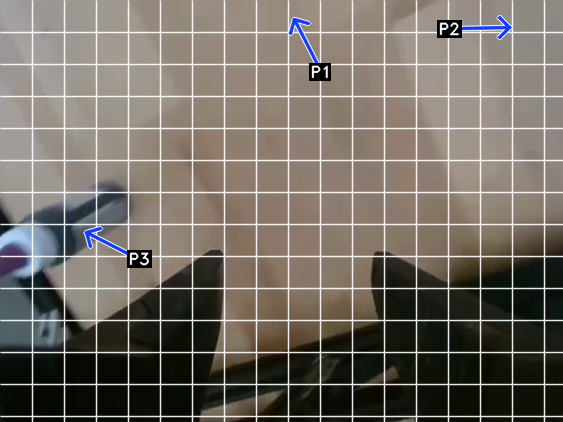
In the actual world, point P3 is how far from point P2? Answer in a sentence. The estimated distance from point P2 to point P3 is 27.5 cm.
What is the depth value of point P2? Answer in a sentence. Point P2 has a depth from the camera of 21.8 cm.
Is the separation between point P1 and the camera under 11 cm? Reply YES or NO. NO
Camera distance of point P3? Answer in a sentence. The camera sees point P3 at a depth of 22.9 cm.
